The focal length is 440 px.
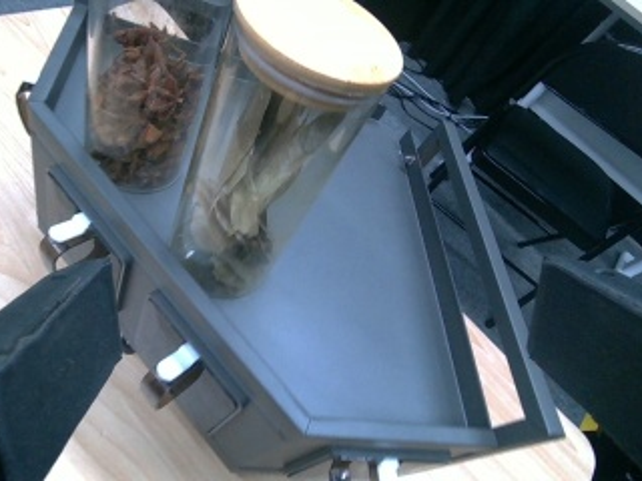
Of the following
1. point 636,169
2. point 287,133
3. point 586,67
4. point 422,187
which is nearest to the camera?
point 287,133

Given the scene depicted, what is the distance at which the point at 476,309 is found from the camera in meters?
1.468

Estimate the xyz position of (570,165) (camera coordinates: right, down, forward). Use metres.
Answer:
(0.697, -0.211, 1.284)

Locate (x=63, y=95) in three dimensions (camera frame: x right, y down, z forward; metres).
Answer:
(-0.174, -0.098, 0.278)

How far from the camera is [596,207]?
1213 mm

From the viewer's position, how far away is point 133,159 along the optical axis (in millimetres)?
250

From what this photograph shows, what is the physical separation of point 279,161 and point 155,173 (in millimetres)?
119

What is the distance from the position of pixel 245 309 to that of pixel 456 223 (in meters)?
1.520

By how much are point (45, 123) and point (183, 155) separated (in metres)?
0.082

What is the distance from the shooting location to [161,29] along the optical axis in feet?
0.614

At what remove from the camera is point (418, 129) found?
1994 mm

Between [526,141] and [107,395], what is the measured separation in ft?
4.099

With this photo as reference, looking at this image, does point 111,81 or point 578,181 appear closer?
point 111,81

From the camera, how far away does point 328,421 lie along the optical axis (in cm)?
22.5

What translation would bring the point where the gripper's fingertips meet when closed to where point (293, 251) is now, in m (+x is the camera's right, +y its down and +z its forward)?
(-0.018, 0.001, 0.187)

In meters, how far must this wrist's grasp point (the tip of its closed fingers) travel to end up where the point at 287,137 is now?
0.076

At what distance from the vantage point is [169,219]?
0.270m

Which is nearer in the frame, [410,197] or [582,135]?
[410,197]

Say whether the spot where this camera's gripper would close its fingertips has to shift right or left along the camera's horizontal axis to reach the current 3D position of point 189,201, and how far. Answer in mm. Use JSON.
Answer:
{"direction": "left", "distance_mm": 66}

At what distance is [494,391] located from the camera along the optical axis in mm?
476

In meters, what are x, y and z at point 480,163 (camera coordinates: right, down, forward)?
(0.409, -0.200, 1.166)

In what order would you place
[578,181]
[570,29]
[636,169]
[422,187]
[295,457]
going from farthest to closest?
1. [570,29]
2. [636,169]
3. [578,181]
4. [422,187]
5. [295,457]

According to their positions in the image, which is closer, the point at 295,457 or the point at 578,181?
the point at 295,457

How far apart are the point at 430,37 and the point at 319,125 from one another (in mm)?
2321

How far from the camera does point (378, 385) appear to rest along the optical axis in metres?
0.271

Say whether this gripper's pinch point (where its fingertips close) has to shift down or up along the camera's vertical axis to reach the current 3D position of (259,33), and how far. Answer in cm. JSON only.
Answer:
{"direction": "up", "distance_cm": 7.8}

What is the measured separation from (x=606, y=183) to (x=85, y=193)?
143.3 centimetres
